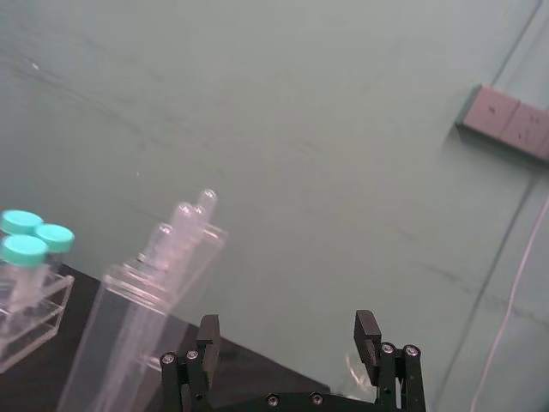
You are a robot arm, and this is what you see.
what is distance of the spot at pixel 26,332 to the camera 333 mm.
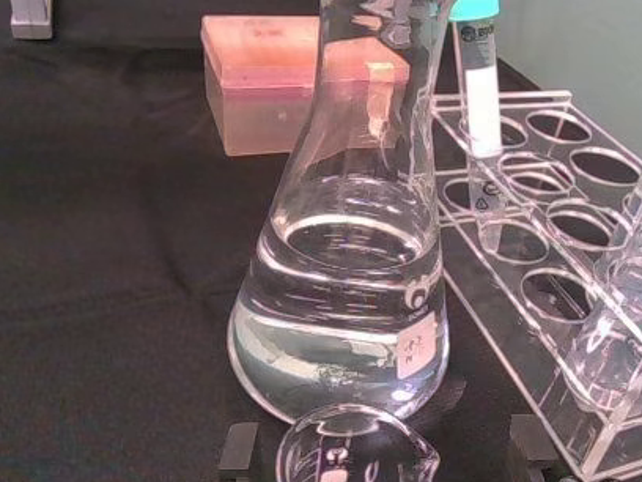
what is distance of the spot at pixel 638,468 to the camera 215 mm.
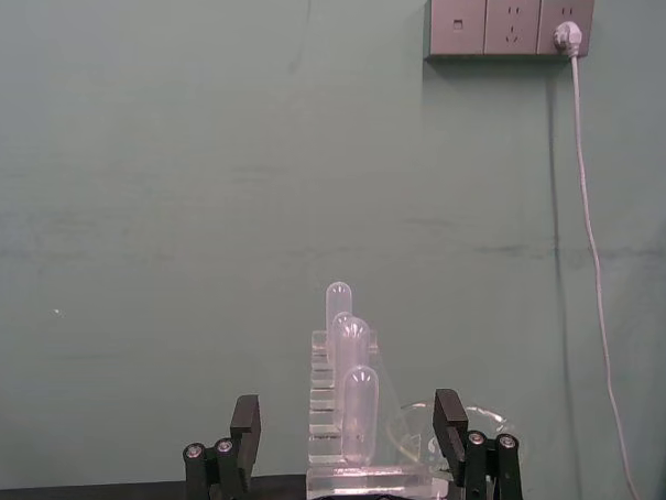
what is distance of the spot at pixel 162,410 to the camera 789 mm.
